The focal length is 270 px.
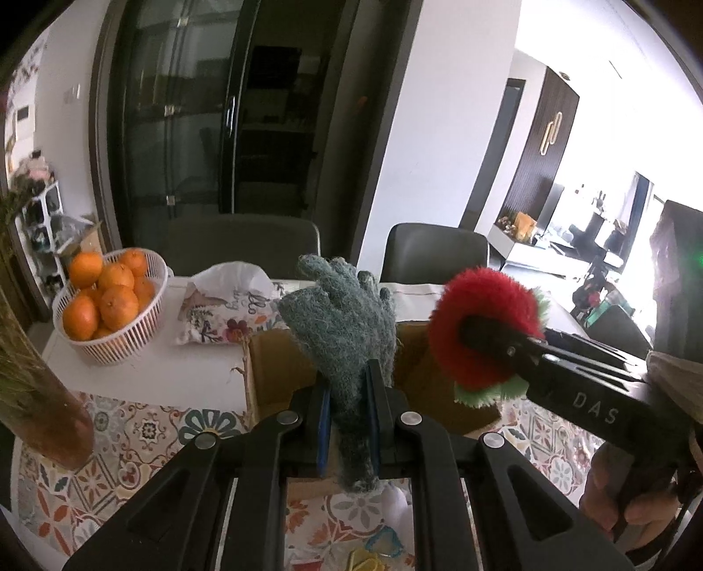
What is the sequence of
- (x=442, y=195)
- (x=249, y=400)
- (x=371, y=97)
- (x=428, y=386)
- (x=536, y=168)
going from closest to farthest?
(x=249, y=400) → (x=428, y=386) → (x=371, y=97) → (x=442, y=195) → (x=536, y=168)

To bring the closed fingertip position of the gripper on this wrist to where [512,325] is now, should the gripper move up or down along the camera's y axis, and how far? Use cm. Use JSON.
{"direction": "up", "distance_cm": 2.0}

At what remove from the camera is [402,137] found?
1.144 metres

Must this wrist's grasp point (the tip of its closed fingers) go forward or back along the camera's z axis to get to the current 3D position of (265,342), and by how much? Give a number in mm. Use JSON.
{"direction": "forward", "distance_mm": 131}

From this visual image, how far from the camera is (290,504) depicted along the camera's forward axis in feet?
0.822

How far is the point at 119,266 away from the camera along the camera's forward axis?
0.332 meters

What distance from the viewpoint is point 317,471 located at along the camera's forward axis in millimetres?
64

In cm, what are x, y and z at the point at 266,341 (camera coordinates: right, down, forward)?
(-8.3, 4.3, 26.1)

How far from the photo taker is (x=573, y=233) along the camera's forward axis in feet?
8.831

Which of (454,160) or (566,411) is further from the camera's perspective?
(454,160)

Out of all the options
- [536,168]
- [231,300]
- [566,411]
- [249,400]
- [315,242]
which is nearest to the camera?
[566,411]

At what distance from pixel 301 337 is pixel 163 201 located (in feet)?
5.155

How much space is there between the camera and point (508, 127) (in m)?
2.101

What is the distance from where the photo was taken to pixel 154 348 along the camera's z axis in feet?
1.201

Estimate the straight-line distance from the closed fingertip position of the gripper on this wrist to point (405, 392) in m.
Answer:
0.309

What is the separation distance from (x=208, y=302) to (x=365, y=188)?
1137mm

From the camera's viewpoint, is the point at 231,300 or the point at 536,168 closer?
the point at 231,300

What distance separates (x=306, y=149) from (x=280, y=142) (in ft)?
0.616

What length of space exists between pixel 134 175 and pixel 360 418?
1.674 m

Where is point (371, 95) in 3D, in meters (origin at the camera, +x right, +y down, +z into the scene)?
(0.122, -1.091, 1.148)

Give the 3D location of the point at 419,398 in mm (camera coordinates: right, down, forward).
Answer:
(105, 148, 371)

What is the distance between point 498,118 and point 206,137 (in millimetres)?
2966

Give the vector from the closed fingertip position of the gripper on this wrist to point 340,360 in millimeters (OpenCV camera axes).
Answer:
(-3, -8, -16)

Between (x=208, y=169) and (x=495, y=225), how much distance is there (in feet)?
8.631

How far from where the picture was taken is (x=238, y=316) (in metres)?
0.395

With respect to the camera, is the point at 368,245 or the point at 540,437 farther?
the point at 368,245

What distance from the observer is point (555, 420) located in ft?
1.296
